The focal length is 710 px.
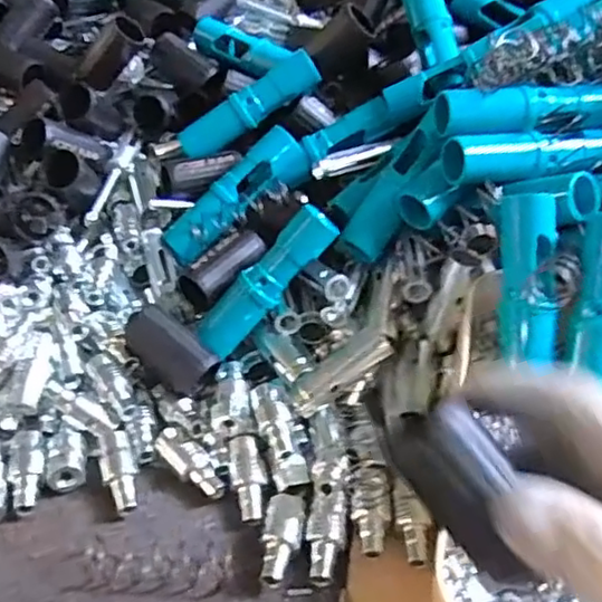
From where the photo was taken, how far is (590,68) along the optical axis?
0.470m

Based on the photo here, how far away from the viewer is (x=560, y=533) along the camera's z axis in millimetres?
220

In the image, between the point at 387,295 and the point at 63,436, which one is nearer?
the point at 63,436

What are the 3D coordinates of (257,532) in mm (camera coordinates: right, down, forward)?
(-25, 132, 404)

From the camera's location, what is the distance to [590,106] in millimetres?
465

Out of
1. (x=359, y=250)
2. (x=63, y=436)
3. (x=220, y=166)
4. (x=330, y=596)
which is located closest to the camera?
(x=330, y=596)

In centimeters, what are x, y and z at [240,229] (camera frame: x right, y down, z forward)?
(-4.4, -5.2, 50.6)

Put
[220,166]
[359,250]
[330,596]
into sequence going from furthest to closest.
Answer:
[220,166] → [359,250] → [330,596]

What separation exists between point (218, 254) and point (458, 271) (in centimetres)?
16.4

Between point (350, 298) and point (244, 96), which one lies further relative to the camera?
point (244, 96)

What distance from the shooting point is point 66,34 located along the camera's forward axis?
27.17 inches

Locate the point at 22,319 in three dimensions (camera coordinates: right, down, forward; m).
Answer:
(-0.187, 0.013, 0.462)

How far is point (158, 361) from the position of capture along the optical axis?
1.501ft

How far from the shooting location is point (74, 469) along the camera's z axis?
1.377 ft

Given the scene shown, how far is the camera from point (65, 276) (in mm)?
495

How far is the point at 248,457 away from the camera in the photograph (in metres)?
0.431

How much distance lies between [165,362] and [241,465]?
0.084m

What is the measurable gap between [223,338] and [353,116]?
197 millimetres

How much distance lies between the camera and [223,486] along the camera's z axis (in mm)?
420

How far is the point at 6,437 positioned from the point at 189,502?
5.12 inches

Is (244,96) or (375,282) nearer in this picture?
(375,282)

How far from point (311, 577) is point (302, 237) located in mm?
206

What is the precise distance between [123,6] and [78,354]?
15.61 inches
